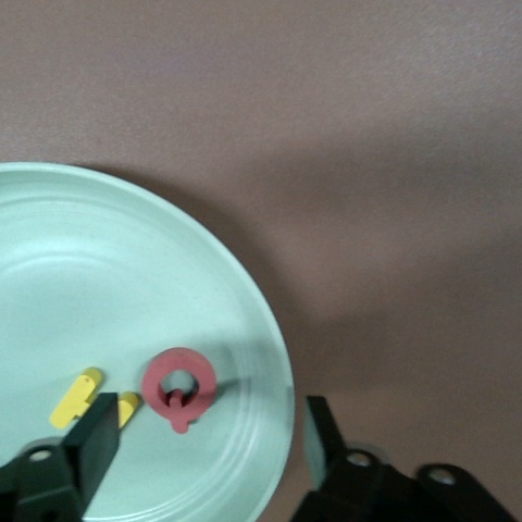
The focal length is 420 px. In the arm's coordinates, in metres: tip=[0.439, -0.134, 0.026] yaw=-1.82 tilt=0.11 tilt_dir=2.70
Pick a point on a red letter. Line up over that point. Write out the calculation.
Red letter: pixel (178, 386)
Going straight down, the gripper lands at: (216, 393)
Gap right in the image ≈ -0.018 m
Gap up in the image ≈ 0.001 m
Image right, in the arm's axes = (cos(yaw), sin(yaw)) = (cos(-1.82), sin(-1.82)) = (-0.247, -0.969)
Image up, in the arm's axes = (-sin(yaw), cos(yaw)) = (0.969, -0.247)
Move = gap right × image right + gap up × image up = -0.018 × (-0.247, -0.969) + 0.001 × (0.969, -0.247) = (0.005, 0.017) m
Goal = tip + move = (0.439, -0.134) + (0.005, 0.017) = (0.444, -0.117) m
Distance to move = √(0.005² + 0.017²) = 0.018 m
Lined up already (within 0.02 m)? 0.018 < 0.02, so yes
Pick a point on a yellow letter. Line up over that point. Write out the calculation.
Yellow letter: pixel (81, 397)
Going straight down, the gripper lands at: (216, 393)
Gap right in the image ≈ -0.062 m
Gap up in the image ≈ -0.001 m
Image right, in the arm's axes = (cos(yaw), sin(yaw)) = (cos(-1.82), sin(-1.82)) = (-0.247, -0.969)
Image up, in the arm's axes = (-sin(yaw), cos(yaw)) = (0.969, -0.247)
Move = gap right × image right + gap up × image up = -0.062 × (-0.247, -0.969) + (-0.001) × (0.969, -0.247) = (0.014, 0.060) m
Goal = tip + move = (0.439, -0.134) + (0.014, 0.060) = (0.453, -0.074) m
Distance to move = √(0.014² + 0.060²) = 0.062 m
Lined up already (within 0.02 m)? 0.062 ≥ 0.02, so no
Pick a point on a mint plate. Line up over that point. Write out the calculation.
Mint plate: pixel (39, 272)
Going straight down, the gripper lands at: (216, 393)
Gap right in the image ≈ -0.078 m
Gap up in the image ≈ 0.054 m
Image right, in the arm's axes = (cos(yaw), sin(yaw)) = (cos(-1.82), sin(-1.82)) = (-0.247, -0.969)
Image up, in the arm's axes = (-sin(yaw), cos(yaw)) = (0.969, -0.247)
Move = gap right × image right + gap up × image up = -0.078 × (-0.247, -0.969) + 0.054 × (0.969, -0.247) = (0.072, 0.062) m
Goal = tip + move = (0.439, -0.134) + (0.072, 0.062) = (0.511, -0.072) m
Distance to move = √(0.072² + 0.062²) = 0.095 m
Lined up already (within 0.02 m)? 0.095 ≥ 0.02, so no
